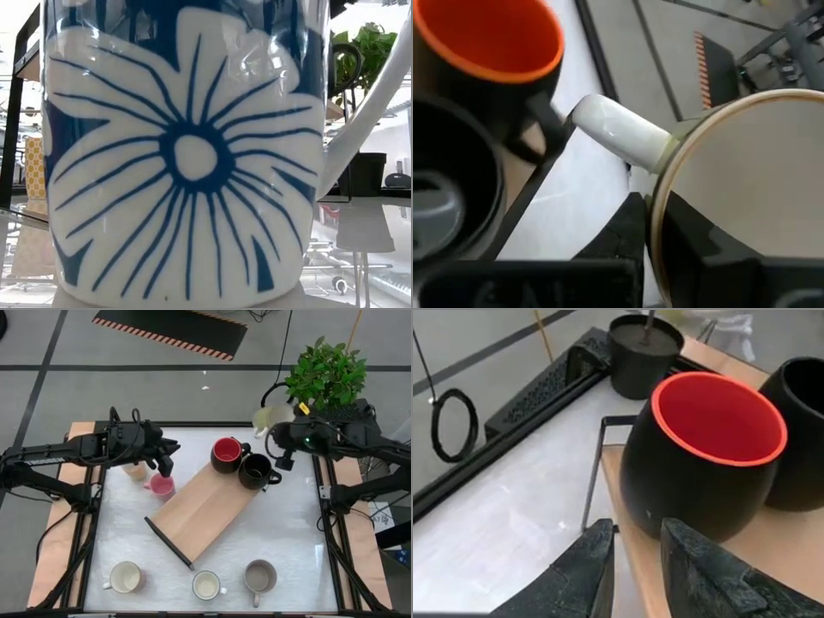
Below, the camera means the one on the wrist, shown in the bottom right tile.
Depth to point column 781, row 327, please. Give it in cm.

271.9 cm.

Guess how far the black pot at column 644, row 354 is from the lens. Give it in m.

0.583 m.

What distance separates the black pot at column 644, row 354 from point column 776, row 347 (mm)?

2247 mm.

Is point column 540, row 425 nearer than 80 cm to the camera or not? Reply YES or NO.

YES.

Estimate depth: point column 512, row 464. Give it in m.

0.518 m.

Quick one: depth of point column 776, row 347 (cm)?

252.1 cm.

